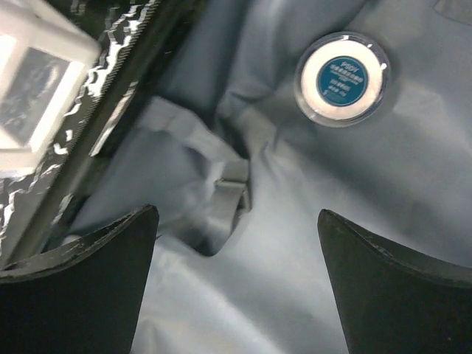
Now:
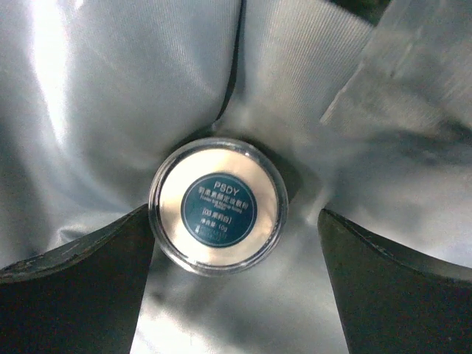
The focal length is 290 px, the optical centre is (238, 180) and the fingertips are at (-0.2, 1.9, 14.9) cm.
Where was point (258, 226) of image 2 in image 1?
[366, 96]
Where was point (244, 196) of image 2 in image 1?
[361, 73]
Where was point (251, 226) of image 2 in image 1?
[362, 95]
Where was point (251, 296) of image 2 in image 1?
[355, 145]
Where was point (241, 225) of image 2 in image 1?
[355, 93]
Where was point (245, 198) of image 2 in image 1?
[361, 75]
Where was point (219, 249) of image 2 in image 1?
[337, 107]
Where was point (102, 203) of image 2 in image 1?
[261, 71]
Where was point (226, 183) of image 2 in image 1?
[350, 63]
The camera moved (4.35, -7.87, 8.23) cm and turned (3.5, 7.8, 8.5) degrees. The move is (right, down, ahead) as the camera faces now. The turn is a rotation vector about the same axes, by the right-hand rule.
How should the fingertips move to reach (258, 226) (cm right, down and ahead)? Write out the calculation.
Same point in image 1: (366, 96)
Lens distortion: small
Corrected for the turn = (366, 96) rotated by (-3.5, -7.8, -8.5) degrees = (308, 104)
Parallax in y = 104 − 226 = -122 px
Pixels from centre = 104 − 180 = -76 px
Depth = (focal length × move down − pixels from centre × move ahead) / parallax = (290 × (-7.87) − (-76) × 8.23) / (-122) = (-2282.3 − (-625.48)) / (-122) = -1656.82 / (-122) = 13.6 cm
Right of the camera = (x − centre x) × depth / focal length = (258 − 238) × 13.6 / 290 = 0.9 cm
Down from the camera = (y − centre y) × depth / focal length = (226 − 180) × 13.6 / 290 = 2.2 cm
From the fingertips = (right, down, depth) − fingertips = (0.9, 2.2, 13.6) − (-0.2, 1.9, 14.9) = (1.1, 0.3, -1.3) cm
Would the fingertips close on that exact spot? yes
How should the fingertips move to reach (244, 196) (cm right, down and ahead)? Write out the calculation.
Same point in image 1: (361, 73)
Lens distortion: small
Corrected for the turn = (361, 73) rotated by (-3.5, -7.8, -8.5) degrees = (300, 84)
Parallax in y = 84 − 196 = -112 px
Pixels from centre = 84 − 180 = -96 px
Depth = (focal length × move down − pixels from centre × move ahead) / parallax = (290 × (-7.87) − (-96) × 8.23) / (-112) = (-2282.3 − (-790.08)) / (-112) = -1492.22 / (-112) = 13.3 cm
Right of the camera = (x − centre x) × depth / focal length = (244 − 238) × 13.3 / 290 = 0.3 cm
Down from the camera = (y − centre y) × depth / focal length = (196 − 180) × 13.3 / 290 = 0.7 cm
From the fingertips = (right, down, depth) − fingertips = (0.3, 0.7, 13.3) − (-0.2, 1.9, 14.9) = (0.5, -1.2, -1.6) cm
Would the fingertips close on that exact spot? no
